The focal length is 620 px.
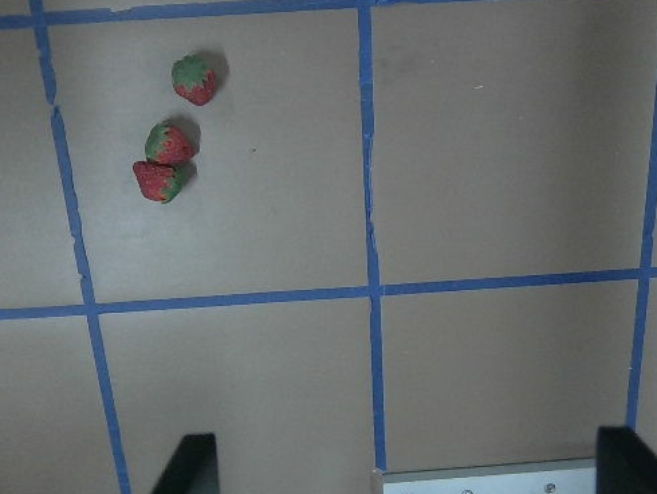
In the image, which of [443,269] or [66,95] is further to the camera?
[443,269]

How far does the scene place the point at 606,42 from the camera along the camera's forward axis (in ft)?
1.55

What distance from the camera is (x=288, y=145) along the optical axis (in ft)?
1.64

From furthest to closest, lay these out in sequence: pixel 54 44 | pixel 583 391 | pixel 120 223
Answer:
1. pixel 583 391
2. pixel 120 223
3. pixel 54 44

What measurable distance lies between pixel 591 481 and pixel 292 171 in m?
0.40

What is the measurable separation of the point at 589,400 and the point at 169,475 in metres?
0.53

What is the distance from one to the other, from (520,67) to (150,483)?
1.636 feet

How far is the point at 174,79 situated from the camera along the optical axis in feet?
1.50

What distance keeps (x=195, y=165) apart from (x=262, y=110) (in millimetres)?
71

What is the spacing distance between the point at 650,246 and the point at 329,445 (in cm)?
33.9

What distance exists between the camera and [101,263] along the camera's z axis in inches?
20.91

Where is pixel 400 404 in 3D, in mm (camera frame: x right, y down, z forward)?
(66, 144, 575)

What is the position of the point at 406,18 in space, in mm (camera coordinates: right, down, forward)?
(60, -175, 467)

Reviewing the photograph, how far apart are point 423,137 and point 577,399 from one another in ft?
0.94

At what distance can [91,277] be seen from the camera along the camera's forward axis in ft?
1.76

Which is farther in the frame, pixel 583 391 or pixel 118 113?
pixel 583 391

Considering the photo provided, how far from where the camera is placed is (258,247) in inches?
20.75

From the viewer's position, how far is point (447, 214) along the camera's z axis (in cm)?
51.7

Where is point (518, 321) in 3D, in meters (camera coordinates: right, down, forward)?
(0.168, 0.066, 0.549)

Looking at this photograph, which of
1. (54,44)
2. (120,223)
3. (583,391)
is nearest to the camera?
(54,44)

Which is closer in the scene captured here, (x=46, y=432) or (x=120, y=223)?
(x=120, y=223)

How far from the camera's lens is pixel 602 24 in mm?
467

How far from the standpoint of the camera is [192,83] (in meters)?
0.45
